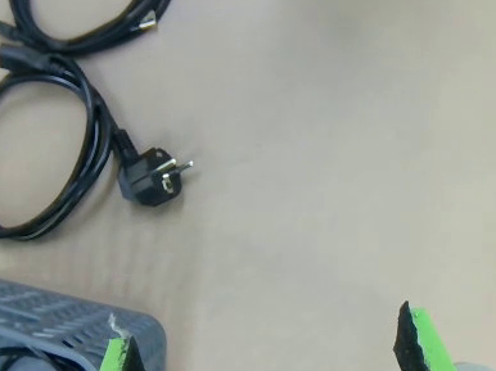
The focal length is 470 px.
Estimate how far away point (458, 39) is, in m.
0.311
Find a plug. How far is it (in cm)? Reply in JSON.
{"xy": [149, 179], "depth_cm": 30.0}
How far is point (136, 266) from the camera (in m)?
0.333
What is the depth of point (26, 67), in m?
0.309
